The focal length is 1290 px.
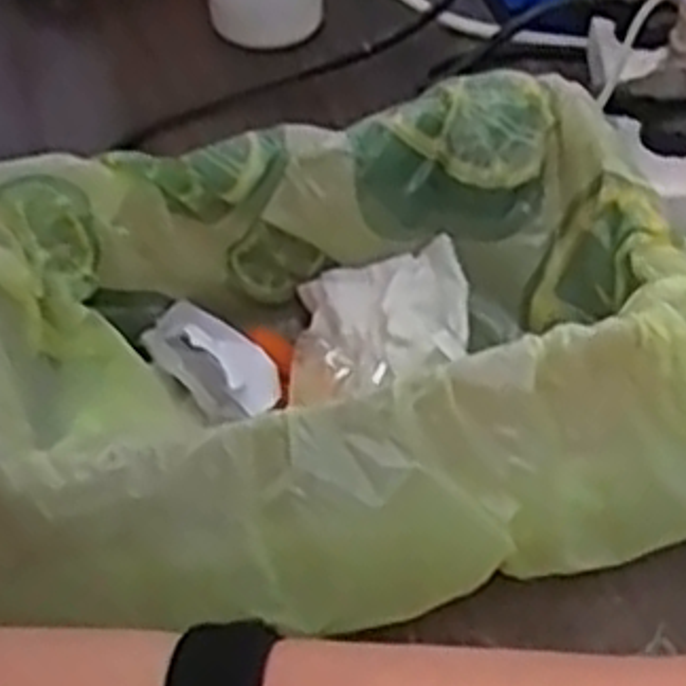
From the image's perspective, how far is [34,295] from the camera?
0.471 metres

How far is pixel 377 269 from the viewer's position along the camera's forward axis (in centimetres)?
51.3

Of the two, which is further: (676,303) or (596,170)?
(596,170)

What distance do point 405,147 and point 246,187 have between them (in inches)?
2.44

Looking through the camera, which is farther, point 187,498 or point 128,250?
point 128,250

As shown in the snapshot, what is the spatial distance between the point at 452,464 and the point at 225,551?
0.255 ft

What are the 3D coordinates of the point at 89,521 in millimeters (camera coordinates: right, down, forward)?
(-77, 55, 393)

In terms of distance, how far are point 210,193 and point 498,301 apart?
12.4cm

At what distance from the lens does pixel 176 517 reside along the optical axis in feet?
1.311

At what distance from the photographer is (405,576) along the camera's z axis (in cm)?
42.3

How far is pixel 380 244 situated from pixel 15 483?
0.188 meters

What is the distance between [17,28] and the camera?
28.77 inches

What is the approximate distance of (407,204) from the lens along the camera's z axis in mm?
503

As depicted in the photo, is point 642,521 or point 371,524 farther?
point 642,521

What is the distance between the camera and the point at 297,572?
410mm

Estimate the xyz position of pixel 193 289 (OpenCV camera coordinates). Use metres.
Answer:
(-0.057, -0.020, 0.509)

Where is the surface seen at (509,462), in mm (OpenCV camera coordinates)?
(55, 39, 423)

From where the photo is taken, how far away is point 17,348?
462mm

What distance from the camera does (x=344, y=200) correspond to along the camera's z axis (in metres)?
0.494

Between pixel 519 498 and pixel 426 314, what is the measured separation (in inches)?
3.92

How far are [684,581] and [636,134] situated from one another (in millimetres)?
238
